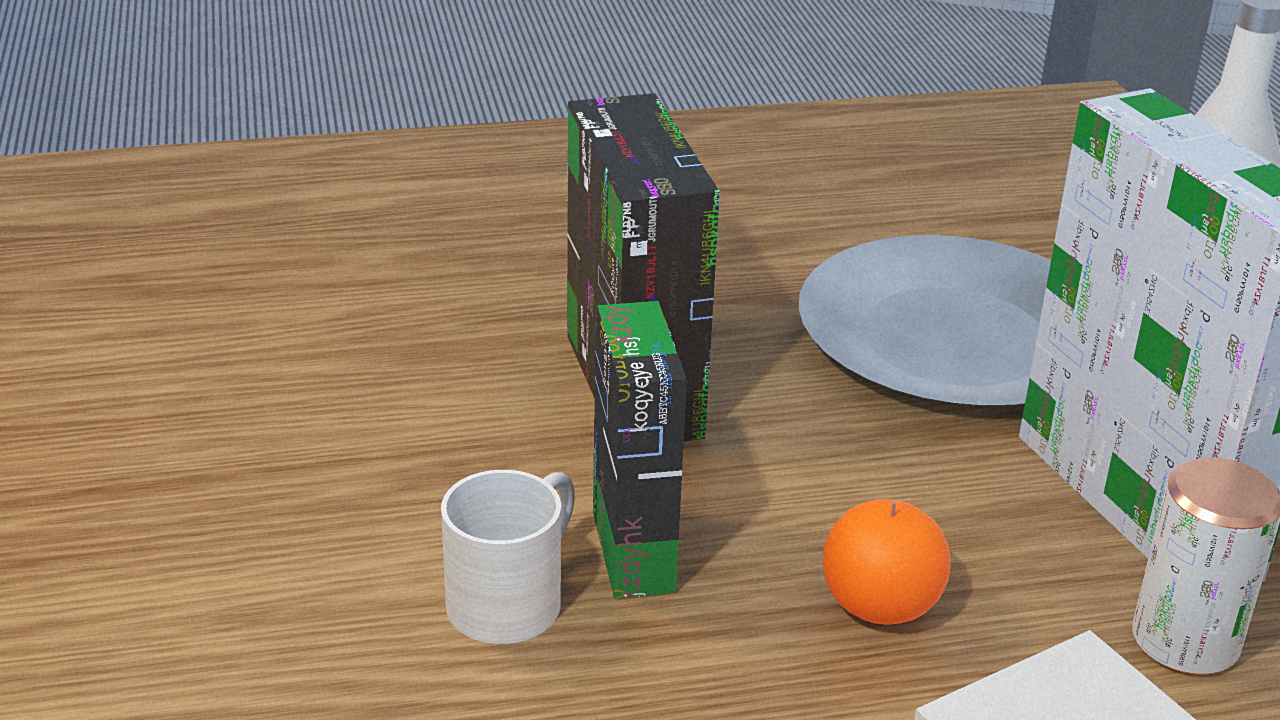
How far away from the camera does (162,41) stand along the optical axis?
338.6cm

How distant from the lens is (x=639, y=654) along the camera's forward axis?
1.049m

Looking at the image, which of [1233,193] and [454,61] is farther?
[454,61]

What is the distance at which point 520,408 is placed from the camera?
126.4cm

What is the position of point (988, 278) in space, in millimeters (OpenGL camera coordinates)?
(289, 68, -1422)

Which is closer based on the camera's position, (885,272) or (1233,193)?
(1233,193)

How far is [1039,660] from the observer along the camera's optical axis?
99.3cm

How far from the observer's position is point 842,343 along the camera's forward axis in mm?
1325

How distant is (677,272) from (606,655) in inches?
10.44

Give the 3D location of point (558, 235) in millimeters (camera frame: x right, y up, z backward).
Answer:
(-70, 107, -1482)

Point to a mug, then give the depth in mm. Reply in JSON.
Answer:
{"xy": [508, 571], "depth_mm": 1023}

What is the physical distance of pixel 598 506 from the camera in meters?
1.131

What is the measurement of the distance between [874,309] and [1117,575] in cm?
34.2

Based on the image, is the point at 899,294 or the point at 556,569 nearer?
the point at 556,569

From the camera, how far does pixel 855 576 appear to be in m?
1.041

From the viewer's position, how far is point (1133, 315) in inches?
43.26

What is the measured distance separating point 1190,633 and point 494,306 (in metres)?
0.607

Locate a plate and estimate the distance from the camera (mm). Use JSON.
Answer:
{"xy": [931, 315], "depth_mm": 1381}

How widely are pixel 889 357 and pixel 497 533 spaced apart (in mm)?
384
